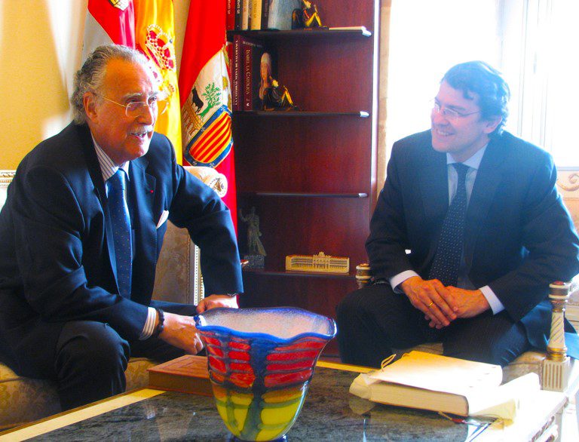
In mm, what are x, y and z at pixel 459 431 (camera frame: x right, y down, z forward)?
(310, 383, 1190)

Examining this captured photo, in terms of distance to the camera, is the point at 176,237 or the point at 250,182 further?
the point at 250,182

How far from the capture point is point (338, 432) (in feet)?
3.83

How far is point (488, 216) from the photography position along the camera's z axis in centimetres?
217

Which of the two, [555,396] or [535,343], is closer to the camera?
[555,396]

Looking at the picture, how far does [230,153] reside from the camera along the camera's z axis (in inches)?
127

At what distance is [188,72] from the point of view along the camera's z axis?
10.4 feet

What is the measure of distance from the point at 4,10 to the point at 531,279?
2012mm

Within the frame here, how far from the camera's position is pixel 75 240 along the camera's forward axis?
1765 millimetres

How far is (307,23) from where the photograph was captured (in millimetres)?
3326

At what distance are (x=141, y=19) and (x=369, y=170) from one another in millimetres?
1361

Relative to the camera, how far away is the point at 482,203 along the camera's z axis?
7.13 feet

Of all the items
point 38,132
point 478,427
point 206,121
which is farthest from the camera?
point 206,121

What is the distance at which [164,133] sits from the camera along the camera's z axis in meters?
2.88

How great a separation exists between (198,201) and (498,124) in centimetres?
106

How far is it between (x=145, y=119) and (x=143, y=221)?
1.03 feet

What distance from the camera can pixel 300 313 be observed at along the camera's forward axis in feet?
4.03

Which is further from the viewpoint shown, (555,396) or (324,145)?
(324,145)

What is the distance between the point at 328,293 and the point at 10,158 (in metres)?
1.83

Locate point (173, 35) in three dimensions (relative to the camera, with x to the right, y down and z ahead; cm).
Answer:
(-51, -82, 289)

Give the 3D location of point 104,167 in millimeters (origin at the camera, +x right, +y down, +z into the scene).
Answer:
(-549, -160, 1935)

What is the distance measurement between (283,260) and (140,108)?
1858mm

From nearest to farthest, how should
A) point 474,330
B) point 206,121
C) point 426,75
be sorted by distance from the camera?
point 474,330
point 206,121
point 426,75
